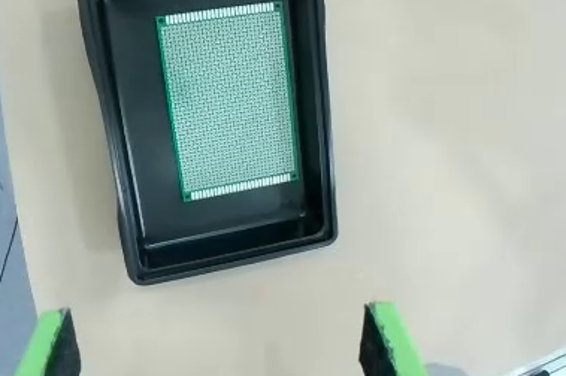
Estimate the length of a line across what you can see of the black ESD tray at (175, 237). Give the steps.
Physical size ≈ 13.1 cm
Edge pixels: (107, 128), (327, 99)
Apparent size = √((327 − 107)² + (128 − 99)²) = 222 px
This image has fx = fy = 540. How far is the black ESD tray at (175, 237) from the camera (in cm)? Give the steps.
Distance = focal length × physical size ÷ apparent size = 540 × 13.1 ÷ 222 = 31.9 cm
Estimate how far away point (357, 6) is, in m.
0.34
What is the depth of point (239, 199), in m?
0.35
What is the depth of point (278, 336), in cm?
39.6
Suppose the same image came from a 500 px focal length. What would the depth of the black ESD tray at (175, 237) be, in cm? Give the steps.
Distance = focal length × physical size ÷ apparent size = 500 × 13.1 ÷ 222 = 29.5 cm
